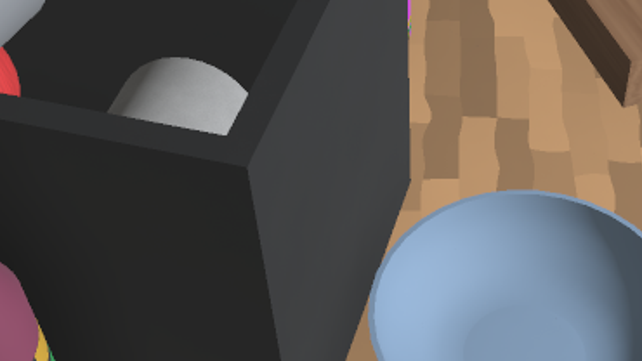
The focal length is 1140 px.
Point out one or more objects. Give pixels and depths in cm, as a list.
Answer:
- bowl (530, 323): 59.4 cm
- block (622, 18): 70.1 cm

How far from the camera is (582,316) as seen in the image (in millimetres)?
593

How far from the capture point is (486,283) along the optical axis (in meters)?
0.610

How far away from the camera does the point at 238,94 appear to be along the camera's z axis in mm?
589

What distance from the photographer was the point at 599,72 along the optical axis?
723 mm

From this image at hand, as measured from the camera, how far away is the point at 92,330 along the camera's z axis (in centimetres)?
50.1

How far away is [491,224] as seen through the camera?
611 millimetres

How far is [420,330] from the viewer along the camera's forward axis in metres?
0.587

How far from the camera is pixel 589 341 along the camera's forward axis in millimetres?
583
